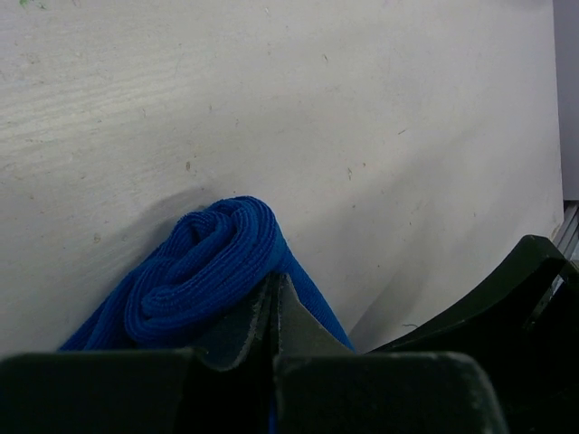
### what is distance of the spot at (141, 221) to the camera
13 cm

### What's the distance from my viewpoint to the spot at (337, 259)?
21 cm

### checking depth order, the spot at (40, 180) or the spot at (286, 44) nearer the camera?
The spot at (40, 180)

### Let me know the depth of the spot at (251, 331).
9 cm

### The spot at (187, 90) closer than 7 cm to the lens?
No

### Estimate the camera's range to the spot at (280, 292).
12 cm

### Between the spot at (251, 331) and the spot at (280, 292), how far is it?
3 cm

